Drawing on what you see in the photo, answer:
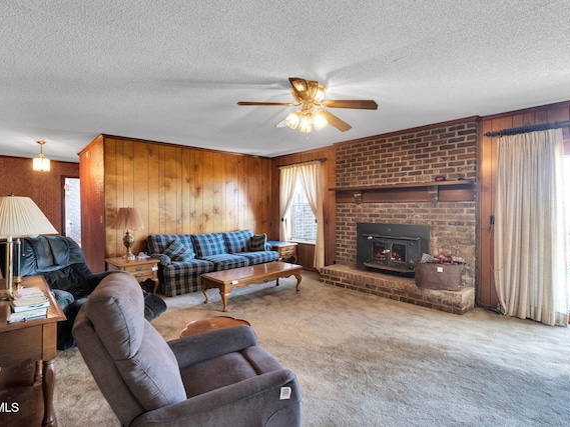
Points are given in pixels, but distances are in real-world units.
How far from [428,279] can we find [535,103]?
2.30 m

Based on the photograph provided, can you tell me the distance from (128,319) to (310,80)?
2280 mm

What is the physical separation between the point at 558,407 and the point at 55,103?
16.4 ft

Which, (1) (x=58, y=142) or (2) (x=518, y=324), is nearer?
(2) (x=518, y=324)

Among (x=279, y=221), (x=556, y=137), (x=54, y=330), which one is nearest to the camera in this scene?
(x=54, y=330)

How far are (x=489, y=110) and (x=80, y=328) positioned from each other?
4347mm

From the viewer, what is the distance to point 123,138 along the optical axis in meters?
4.90

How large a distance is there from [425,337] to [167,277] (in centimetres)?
340

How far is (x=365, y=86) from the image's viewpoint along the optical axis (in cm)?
288

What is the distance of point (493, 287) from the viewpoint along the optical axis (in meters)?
3.88

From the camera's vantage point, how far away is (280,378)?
1.40 m

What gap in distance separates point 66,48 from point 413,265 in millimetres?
4458

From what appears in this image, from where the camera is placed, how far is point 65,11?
1.77 meters

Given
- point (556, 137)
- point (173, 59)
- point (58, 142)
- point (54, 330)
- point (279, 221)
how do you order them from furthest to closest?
point (279, 221) > point (58, 142) > point (556, 137) > point (173, 59) > point (54, 330)

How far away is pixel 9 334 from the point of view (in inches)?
63.8

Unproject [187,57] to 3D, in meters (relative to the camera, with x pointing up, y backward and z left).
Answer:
(1.15, -2.32, 0.71)

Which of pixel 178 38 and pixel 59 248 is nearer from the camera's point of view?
pixel 178 38

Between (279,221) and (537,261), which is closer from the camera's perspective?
(537,261)

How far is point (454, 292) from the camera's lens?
3804 millimetres

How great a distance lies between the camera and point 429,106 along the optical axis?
351cm

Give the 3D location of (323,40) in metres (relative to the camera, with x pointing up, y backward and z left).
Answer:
(1.15, -2.08, -0.25)

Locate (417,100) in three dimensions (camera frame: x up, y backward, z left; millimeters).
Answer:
(1190, -3303, -1391)

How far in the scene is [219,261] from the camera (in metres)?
5.04
